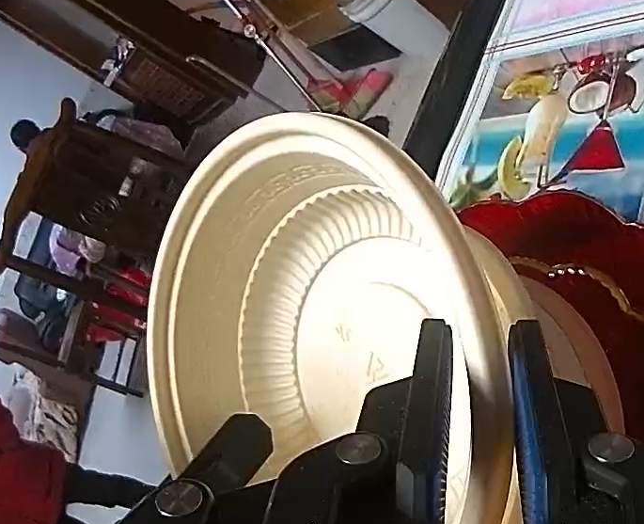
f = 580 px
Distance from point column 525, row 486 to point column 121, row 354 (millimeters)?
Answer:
Around 3692 millimeters, point to point.
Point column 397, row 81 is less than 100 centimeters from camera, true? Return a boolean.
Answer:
false
